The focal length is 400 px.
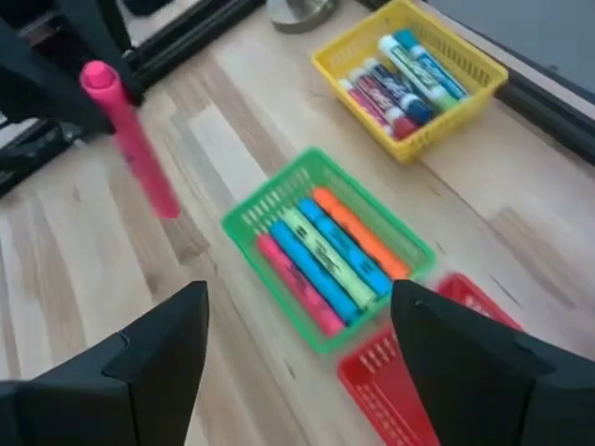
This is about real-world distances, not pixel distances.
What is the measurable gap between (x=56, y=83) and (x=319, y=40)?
0.397 meters

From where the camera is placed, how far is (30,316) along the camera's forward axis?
0.449 m

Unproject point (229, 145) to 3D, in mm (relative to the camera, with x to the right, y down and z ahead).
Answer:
(-82, -93, 476)

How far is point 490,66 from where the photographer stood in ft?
1.178

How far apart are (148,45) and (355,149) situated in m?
0.370

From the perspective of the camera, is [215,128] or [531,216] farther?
[215,128]

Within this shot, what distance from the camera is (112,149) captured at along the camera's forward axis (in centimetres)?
53.4

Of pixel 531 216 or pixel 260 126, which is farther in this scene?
pixel 260 126

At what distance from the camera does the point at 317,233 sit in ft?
1.225

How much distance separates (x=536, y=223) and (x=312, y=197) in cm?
19.0

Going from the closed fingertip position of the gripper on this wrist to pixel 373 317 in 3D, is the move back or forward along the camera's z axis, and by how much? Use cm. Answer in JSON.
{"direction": "forward", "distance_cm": 21.2}

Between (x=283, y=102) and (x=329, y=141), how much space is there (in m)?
0.087

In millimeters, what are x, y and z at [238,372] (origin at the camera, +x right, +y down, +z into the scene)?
(-54, 135, 358)

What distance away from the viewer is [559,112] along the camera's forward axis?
1.202 feet

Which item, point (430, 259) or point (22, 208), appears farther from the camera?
point (22, 208)

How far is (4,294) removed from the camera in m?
0.475

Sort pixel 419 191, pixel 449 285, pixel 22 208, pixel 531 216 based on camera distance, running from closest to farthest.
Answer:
pixel 449 285, pixel 531 216, pixel 419 191, pixel 22 208

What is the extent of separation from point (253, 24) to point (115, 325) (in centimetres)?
43.8

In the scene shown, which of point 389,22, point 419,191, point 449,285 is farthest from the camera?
point 389,22

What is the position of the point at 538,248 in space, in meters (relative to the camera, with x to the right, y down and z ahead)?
(0.193, 0.020, 0.339)

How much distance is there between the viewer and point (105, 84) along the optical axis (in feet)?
0.571

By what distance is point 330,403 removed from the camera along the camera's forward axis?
1.079 ft

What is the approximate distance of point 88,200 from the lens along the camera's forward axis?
50.5 centimetres

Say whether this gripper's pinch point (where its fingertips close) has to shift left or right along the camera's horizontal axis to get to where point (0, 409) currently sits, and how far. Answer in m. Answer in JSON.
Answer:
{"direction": "left", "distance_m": 0.027}

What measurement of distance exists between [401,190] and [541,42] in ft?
4.238

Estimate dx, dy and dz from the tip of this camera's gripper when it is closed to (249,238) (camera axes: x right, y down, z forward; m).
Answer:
(-0.047, -0.004, 0.273)

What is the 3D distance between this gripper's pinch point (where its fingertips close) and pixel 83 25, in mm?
174
